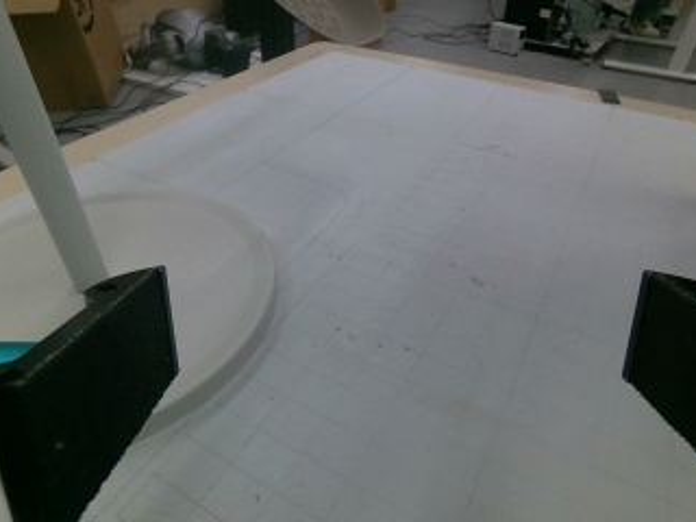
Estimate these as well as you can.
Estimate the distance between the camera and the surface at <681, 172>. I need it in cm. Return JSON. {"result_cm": 43.6}
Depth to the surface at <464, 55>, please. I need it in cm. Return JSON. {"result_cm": 309.9}
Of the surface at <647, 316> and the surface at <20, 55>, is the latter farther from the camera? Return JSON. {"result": true}
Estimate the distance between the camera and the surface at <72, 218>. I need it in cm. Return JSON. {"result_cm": 24.1}
